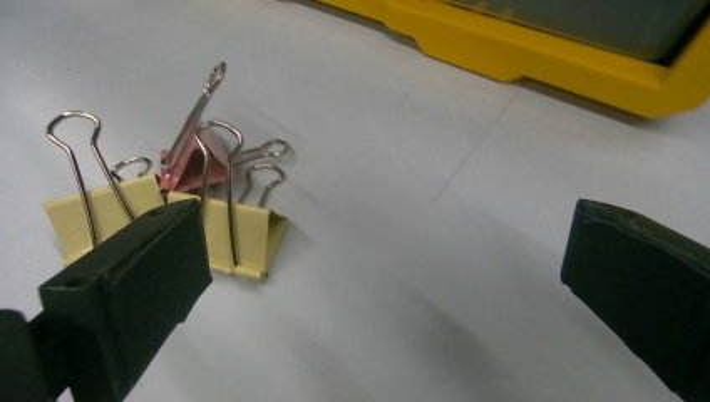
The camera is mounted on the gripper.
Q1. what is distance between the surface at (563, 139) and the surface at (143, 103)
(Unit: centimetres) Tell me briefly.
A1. 22.0 cm or so.

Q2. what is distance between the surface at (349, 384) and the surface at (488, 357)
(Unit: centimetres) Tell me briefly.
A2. 4.7 cm or so.

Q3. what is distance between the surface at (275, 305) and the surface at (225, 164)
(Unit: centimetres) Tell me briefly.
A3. 6.1 cm or so.

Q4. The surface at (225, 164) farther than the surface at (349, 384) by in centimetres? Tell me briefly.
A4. 3.4 cm farther.

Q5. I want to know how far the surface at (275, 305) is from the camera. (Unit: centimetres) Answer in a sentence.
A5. That's 13.3 cm.

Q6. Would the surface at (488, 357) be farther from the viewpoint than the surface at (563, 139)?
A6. no

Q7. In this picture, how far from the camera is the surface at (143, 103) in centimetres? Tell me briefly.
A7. Estimated at 20.2 cm.

